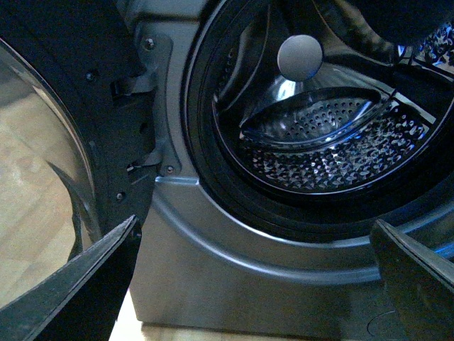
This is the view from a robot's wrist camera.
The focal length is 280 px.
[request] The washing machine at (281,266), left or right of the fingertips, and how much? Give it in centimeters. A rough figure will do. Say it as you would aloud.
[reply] Right: seven centimetres
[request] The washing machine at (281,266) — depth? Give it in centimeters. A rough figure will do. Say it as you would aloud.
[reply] Forty-four centimetres
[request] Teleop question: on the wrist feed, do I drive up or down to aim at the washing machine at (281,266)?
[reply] Down
